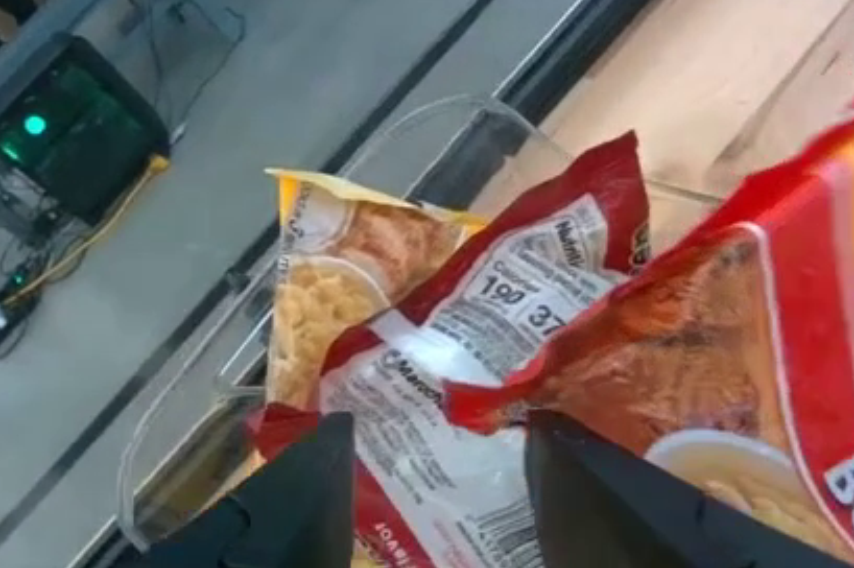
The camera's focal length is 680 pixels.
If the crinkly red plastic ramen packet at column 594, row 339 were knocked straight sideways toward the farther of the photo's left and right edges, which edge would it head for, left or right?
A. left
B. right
A.

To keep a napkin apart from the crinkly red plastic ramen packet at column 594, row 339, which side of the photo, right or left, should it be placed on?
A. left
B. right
A.

